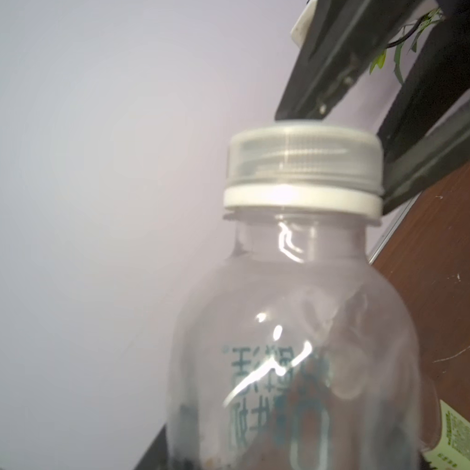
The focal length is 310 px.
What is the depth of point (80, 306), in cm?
52.3
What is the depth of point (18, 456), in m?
0.531
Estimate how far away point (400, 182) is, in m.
0.083
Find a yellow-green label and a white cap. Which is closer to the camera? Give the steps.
Yellow-green label: pixel (466, 460), depth ≈ 24.0 cm
White cap: pixel (296, 163), depth ≈ 6.5 cm
Comparison: 6.5 < 24.0
Answer: white cap
